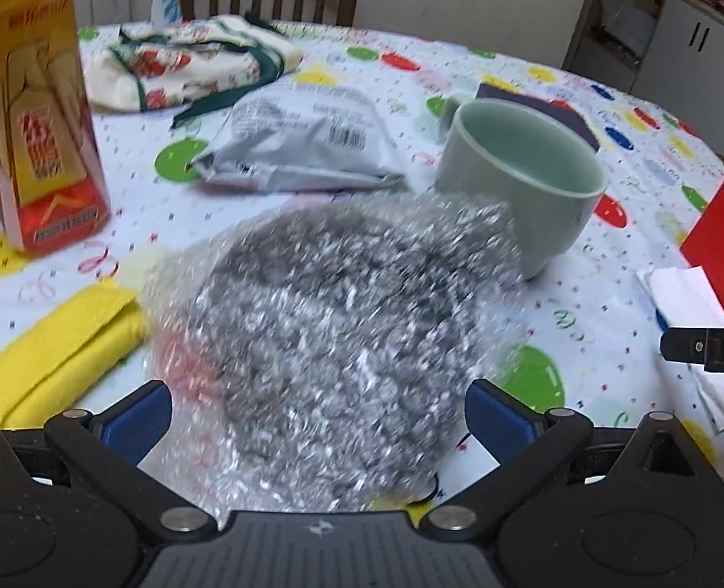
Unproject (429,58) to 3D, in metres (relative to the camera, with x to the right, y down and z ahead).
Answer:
(0.078, -0.253, 0.447)

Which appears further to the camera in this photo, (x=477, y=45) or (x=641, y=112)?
(x=477, y=45)

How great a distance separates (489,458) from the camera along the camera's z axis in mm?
175

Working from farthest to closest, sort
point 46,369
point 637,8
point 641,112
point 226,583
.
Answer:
point 637,8 > point 641,112 > point 46,369 > point 226,583

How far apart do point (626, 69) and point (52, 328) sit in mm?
2894

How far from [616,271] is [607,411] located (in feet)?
0.367

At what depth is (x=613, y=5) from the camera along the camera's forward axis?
2.129 meters

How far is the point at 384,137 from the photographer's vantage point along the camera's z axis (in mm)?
263

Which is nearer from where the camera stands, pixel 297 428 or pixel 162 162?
pixel 297 428

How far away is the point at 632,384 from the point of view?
0.209 m

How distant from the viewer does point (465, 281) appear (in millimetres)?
177

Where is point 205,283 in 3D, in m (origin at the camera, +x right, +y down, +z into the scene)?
(-0.059, -0.004, 0.167)

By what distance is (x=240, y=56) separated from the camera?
1.060ft

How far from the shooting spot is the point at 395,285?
0.556 feet

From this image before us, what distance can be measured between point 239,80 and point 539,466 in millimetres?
342

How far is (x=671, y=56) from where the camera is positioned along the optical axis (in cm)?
174.1

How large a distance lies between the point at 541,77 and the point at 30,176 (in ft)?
1.781

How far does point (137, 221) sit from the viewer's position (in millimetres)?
224

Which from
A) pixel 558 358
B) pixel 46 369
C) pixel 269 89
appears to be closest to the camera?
pixel 46 369

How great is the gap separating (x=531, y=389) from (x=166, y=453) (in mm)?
158

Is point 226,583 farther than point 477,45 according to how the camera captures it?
No

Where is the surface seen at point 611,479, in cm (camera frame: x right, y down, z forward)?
(4.1, 3.0, 6.1)

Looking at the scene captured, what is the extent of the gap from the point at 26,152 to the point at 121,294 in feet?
0.260
